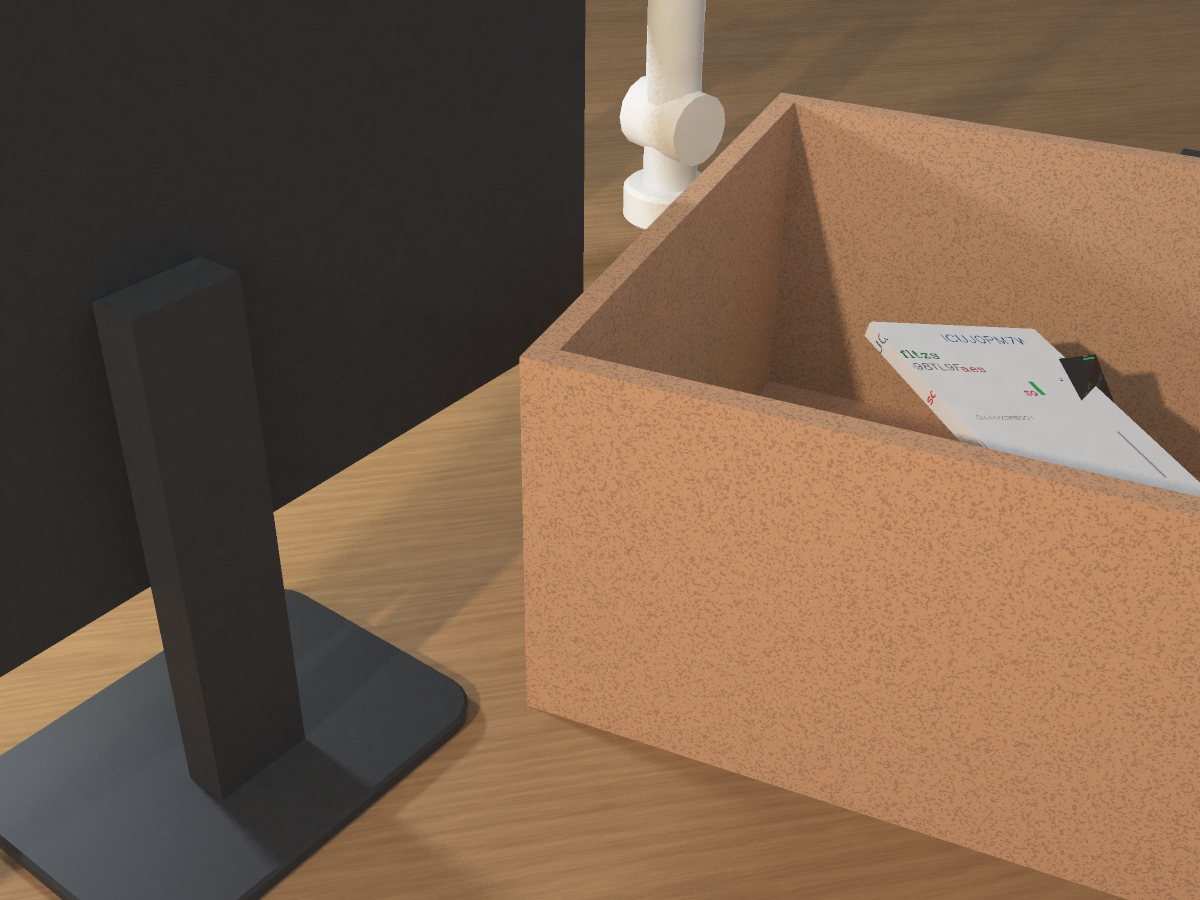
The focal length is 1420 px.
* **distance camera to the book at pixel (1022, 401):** 0.78 m
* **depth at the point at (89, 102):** 0.54 m
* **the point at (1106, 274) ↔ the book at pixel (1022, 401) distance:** 0.19 m
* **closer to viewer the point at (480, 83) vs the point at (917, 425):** The point at (480, 83)
